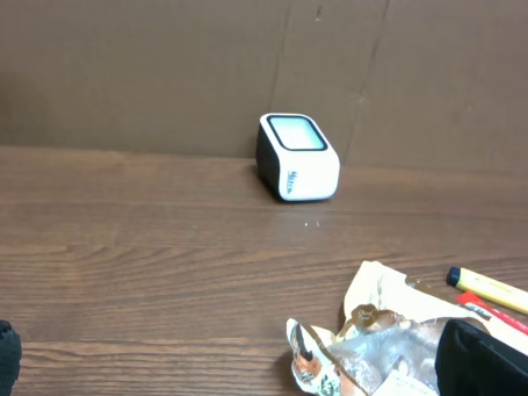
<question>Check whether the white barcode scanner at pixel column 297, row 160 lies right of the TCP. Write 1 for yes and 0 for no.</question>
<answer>1</answer>
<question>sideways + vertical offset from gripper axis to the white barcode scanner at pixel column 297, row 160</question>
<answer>0.097 m to the right, then 0.086 m down</answer>
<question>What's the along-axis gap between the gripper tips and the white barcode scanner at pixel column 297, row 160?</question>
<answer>0.394 m</answer>
